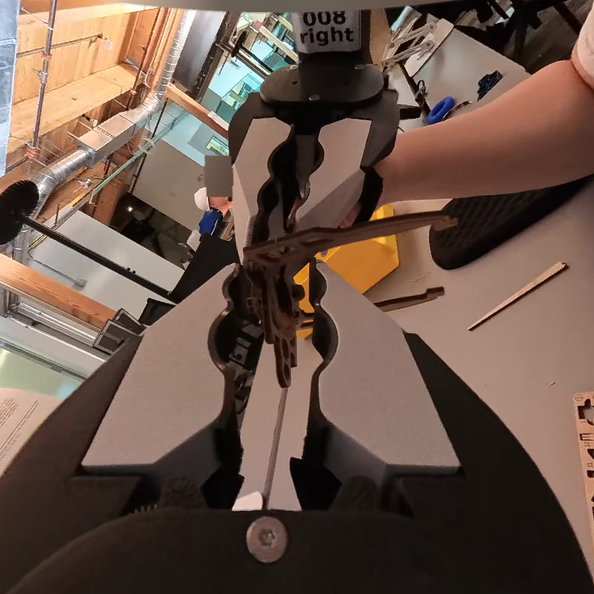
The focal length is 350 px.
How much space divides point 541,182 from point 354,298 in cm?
31.4

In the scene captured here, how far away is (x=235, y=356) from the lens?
3.23 metres

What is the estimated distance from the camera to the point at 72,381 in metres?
3.92

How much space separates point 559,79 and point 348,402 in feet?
1.19

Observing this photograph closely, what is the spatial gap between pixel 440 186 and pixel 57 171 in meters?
4.90

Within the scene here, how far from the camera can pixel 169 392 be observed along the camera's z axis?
0.250 ft

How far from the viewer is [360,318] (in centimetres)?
10.1

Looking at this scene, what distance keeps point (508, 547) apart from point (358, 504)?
2.2 cm

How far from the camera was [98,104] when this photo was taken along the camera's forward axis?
4.74m

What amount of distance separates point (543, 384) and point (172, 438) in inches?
12.77

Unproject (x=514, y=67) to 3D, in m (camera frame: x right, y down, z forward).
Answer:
(0.390, -0.415, 0.655)

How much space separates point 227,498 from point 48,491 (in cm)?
63.5

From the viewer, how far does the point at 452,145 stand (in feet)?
0.97

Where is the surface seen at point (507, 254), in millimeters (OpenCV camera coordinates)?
(232, -47, 402)

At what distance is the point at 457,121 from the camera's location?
0.999ft

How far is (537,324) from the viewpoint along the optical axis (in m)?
0.33

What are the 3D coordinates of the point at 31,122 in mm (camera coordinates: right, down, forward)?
(-3052, -1990, 3816)

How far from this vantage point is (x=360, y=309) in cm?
10.5
